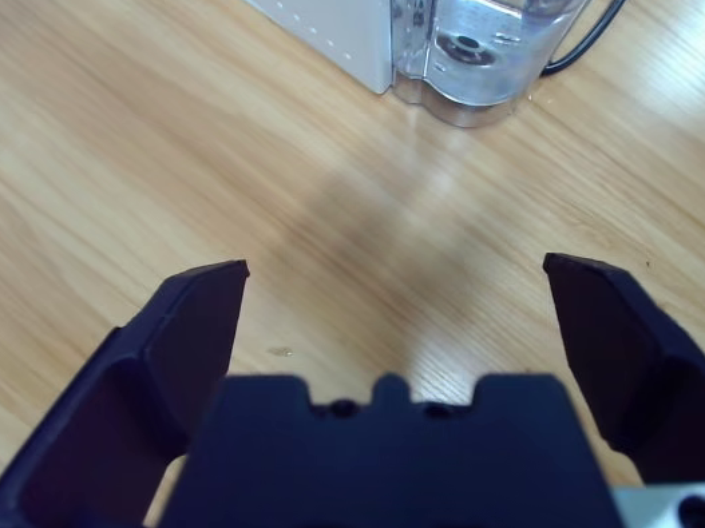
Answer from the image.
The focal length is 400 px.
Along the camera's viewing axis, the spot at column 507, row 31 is 6.1 inches out.
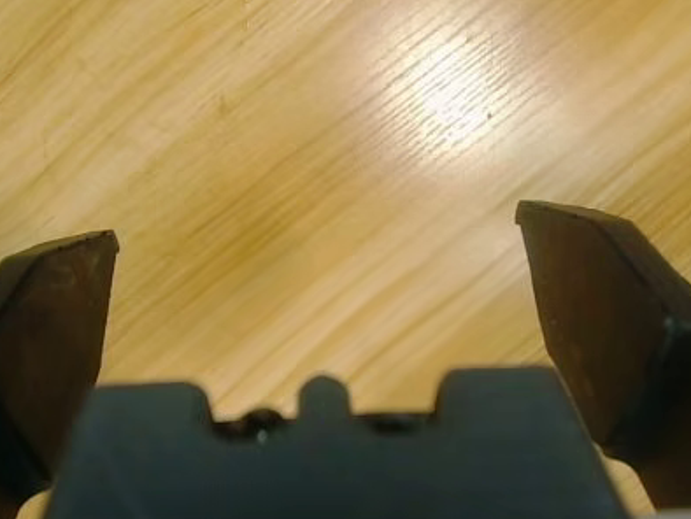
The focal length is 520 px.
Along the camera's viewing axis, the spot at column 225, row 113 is 7.3 inches out.
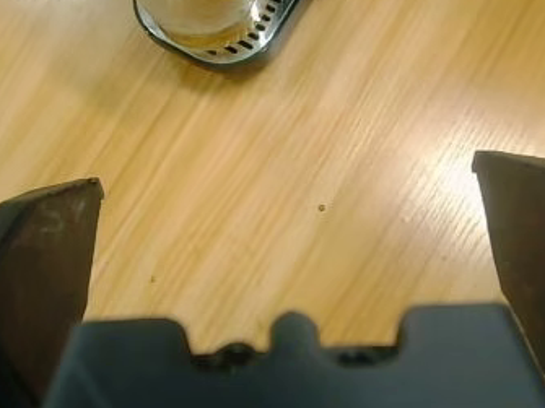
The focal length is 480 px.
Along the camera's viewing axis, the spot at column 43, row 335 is 3.6 inches out.
